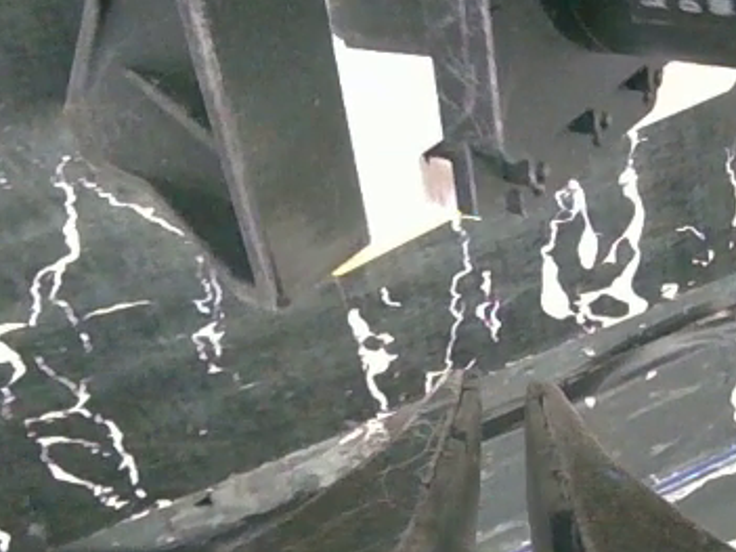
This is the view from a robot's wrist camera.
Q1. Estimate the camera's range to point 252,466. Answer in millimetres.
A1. Around 303 millimetres

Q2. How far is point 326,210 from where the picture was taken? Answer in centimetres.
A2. Around 13 centimetres

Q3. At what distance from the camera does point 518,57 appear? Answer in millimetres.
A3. Around 119 millimetres

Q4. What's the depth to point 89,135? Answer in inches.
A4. Around 7 inches

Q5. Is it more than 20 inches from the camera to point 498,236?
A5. Nope

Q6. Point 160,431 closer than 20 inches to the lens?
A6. Yep

